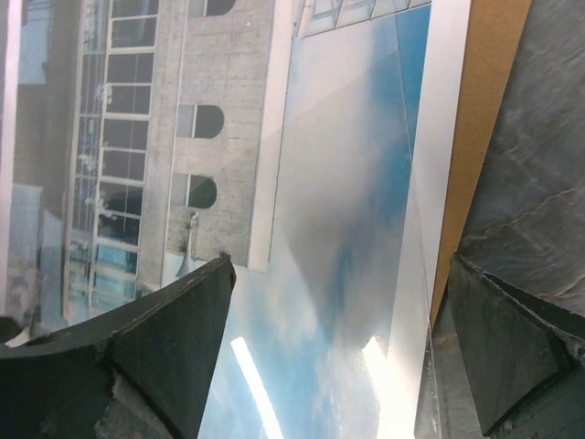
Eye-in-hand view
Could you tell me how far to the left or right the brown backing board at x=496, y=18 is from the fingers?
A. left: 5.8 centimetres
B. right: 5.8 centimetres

B. right: 5.8 centimetres

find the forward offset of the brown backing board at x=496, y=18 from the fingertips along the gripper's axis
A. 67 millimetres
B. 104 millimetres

A. 67 millimetres

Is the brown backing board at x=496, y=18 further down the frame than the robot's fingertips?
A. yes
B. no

B. no

